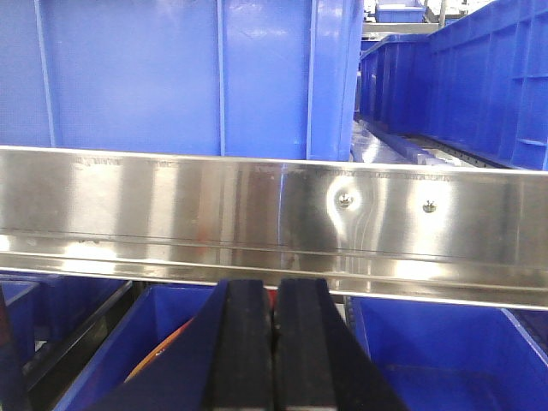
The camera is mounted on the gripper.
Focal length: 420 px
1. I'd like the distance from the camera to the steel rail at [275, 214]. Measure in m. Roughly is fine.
0.30 meters
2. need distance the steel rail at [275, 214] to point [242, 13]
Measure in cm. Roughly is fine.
14 centimeters
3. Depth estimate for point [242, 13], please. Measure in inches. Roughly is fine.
11 inches
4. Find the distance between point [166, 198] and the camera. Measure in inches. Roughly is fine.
12 inches
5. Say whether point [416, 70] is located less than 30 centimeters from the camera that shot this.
nope
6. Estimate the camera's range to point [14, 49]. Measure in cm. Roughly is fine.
32 centimeters
